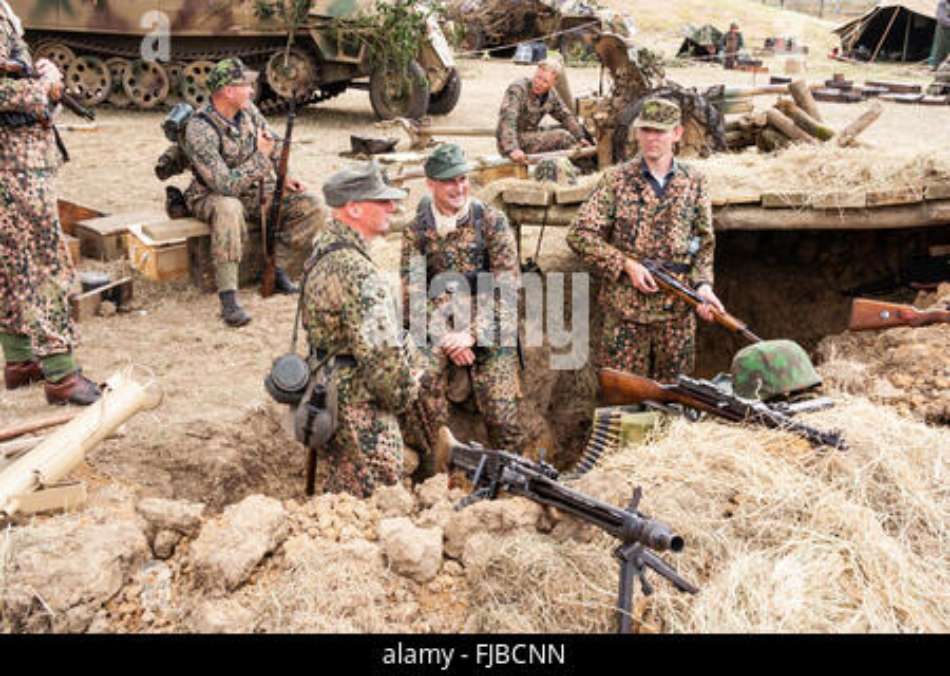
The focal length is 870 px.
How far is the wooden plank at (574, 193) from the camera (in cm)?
644.9
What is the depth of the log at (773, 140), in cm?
945.7
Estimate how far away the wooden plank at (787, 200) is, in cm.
615.6
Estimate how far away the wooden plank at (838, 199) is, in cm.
604.7
